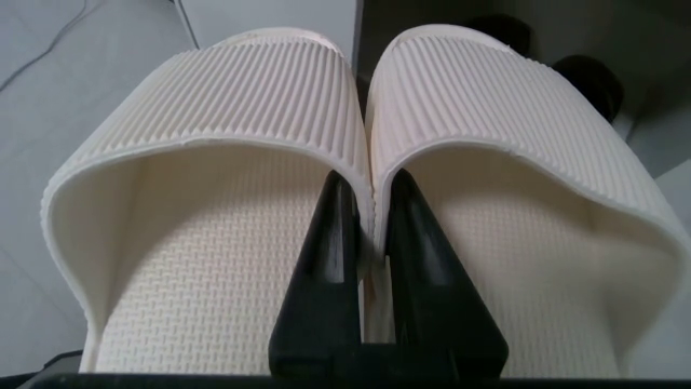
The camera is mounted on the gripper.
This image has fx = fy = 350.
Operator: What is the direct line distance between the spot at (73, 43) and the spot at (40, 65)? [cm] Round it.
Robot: 11
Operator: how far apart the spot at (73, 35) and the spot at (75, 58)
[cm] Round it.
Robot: 11
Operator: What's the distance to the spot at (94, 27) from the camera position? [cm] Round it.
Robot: 108
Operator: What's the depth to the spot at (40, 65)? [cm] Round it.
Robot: 101
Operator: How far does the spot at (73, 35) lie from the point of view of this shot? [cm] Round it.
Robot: 106
